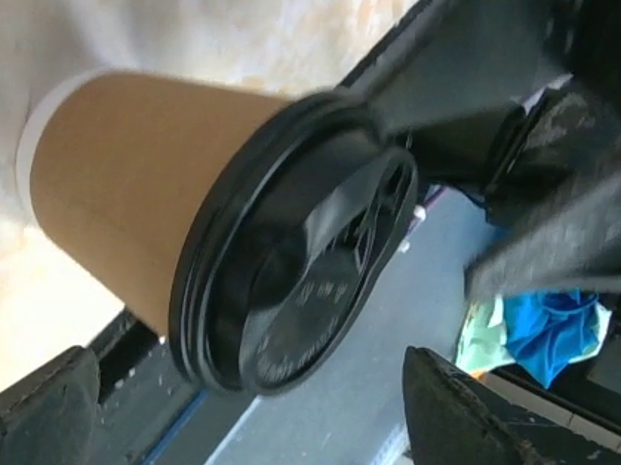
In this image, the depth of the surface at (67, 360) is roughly 12 centimetres.
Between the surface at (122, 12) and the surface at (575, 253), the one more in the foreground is the surface at (575, 253).
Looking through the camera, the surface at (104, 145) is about 17 centimetres away.
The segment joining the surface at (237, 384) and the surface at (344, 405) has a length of 41 centimetres.
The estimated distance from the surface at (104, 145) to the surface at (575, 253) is 12 centimetres.
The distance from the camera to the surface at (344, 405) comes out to 56 centimetres.
